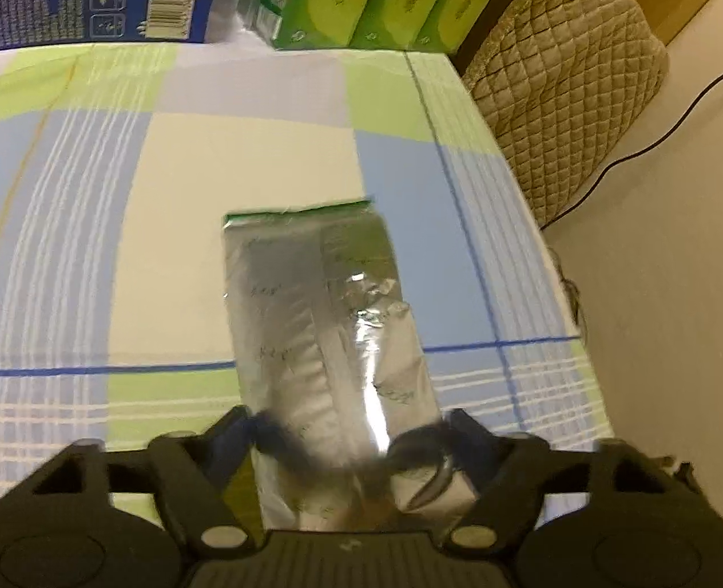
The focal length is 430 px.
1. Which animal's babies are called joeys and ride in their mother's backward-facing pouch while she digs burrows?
The wombat
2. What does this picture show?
A black gripper is positioned over a shiny silver foil packet lying on a checked cloth, with some green and blue packaging at the far edge.
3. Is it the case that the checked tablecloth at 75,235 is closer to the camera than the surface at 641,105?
Yes.
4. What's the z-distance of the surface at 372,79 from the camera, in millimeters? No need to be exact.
347 millimetres.
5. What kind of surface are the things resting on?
They are on a table covered with a blue, green and cream checked cloth.
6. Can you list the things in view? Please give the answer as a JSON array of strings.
["silver foil packet", "checked tablecloth", "green boxes", "dark blue box with a barcode", "beige quilted fabric", "black cable", "black gripper"]
